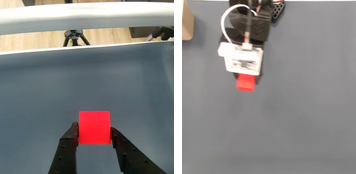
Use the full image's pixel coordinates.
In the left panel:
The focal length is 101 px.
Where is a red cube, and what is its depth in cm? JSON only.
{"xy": [94, 127], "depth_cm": 11.9}
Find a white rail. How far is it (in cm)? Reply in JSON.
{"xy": [85, 18], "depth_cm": 17.9}
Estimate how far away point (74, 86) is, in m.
0.239
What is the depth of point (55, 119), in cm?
22.0
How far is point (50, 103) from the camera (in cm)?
22.8
